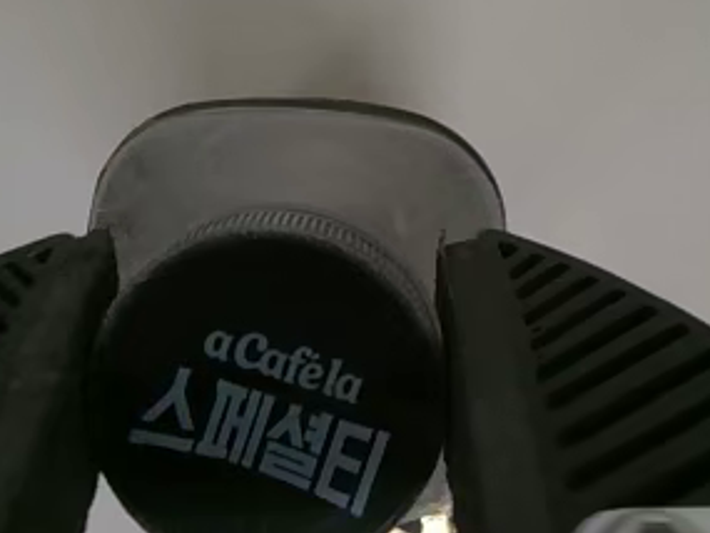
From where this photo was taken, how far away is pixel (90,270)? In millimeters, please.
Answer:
109mm
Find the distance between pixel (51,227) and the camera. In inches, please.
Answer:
10.5in
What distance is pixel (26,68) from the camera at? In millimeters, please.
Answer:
258mm
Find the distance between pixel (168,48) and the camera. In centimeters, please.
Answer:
25.9cm
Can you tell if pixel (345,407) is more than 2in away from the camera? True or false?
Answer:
true
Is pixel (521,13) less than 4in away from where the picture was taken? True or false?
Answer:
false
